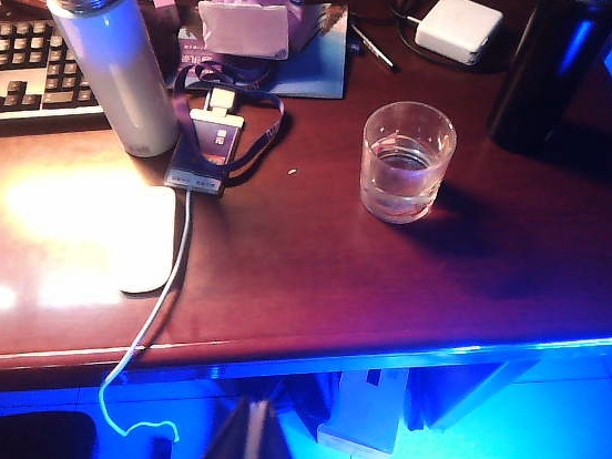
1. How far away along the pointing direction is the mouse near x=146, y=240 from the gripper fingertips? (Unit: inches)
Looks like 13.4 inches.
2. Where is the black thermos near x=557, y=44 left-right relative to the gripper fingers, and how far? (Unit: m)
My estimate is 0.215 metres to the right.
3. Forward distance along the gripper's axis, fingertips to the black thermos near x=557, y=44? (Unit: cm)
It's 37.2 centimetres.
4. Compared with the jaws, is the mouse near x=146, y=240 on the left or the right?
Left, that's it.
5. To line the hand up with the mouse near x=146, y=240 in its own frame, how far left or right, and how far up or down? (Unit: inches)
The gripper should go 5.7 inches to the left and 7.2 inches down.
